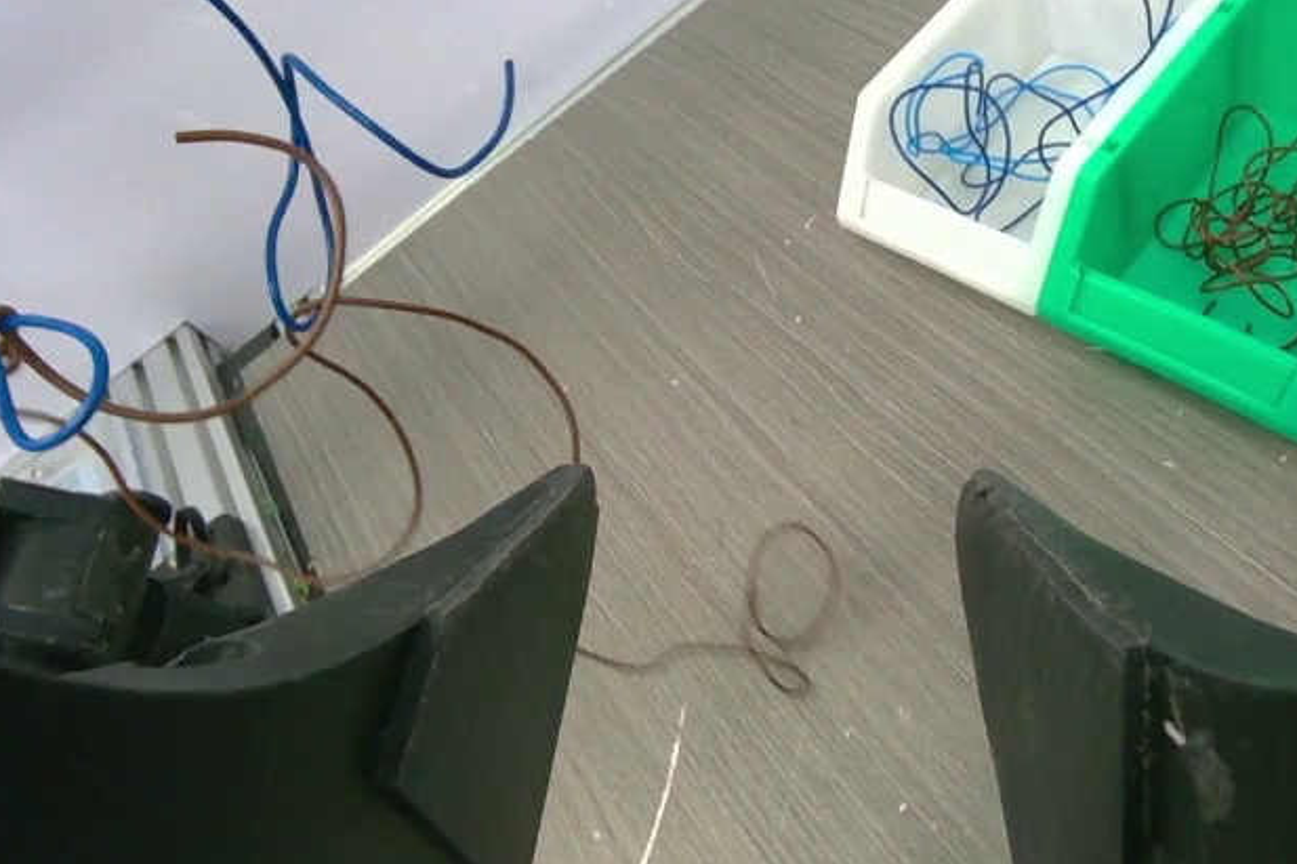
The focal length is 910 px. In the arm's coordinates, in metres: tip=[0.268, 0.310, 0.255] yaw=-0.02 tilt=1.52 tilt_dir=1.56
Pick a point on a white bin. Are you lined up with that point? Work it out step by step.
White bin: pixel (1043, 13)
Spot straight below the gripper: (982, 799)
Gap right in the picture ≈ 0.092 m
Gap up in the picture ≈ 0.379 m
Picture right, in the arm's axes = (cos(yaw), sin(yaw)) = (cos(-0.02), sin(-0.02)) = (1.000, -0.020)
Picture up, in the arm's axes = (-sin(yaw), cos(yaw)) = (0.020, 1.000)
Move = gap right × picture right + gap up × picture up = 0.092 × (1.000, -0.020) + 0.379 × (0.020, 1.000) = (0.100, 0.377) m
Goal = tip + move = (0.268, 0.310) + (0.100, 0.377) = (0.368, 0.687) m
Distance to move = √(0.100² + 0.377²) = 0.390 m
Lined up (within 0.02 m)? 0.390 ≥ 0.02, so no
